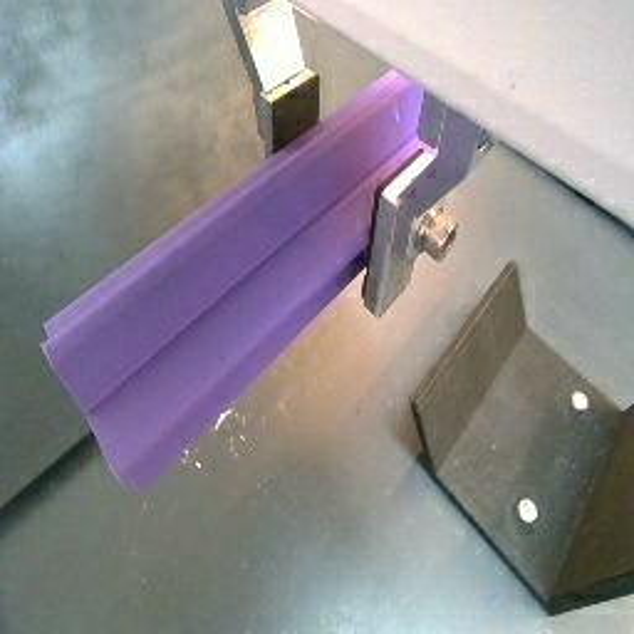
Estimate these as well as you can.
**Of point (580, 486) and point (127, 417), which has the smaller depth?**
Point (127, 417) is nearer.

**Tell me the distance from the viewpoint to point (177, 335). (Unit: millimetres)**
109 millimetres, roughly.

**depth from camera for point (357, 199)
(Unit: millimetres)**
Its depth is about 138 millimetres.

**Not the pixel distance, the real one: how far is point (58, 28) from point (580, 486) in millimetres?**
Close to 355 millimetres.

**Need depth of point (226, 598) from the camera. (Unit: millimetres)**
It's about 195 millimetres away.

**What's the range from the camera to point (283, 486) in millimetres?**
That's 222 millimetres.

